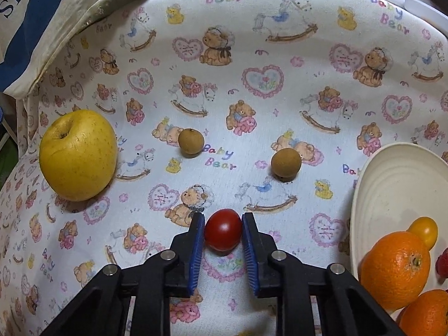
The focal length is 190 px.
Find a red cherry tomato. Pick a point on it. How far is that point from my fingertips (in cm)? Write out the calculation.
Where the fingertips would meet: pixel (224, 221), depth ≈ 12.9 cm
Red cherry tomato: pixel (223, 229), depth ≈ 11.3 cm
Ahead = object depth − fingertip depth = 11.3 − 12.9 = -1.6 cm
Right of the fingertips ≈ -0.1 cm
Down from the fingertips ≈ 0.1 cm
Straight-line distance = √(ahead² + right² + down²) = √((-1.6)² + (-0.1)² + 0.1²) = 1.6 cm
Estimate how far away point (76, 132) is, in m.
0.127
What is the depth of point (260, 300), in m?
0.100
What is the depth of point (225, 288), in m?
0.108
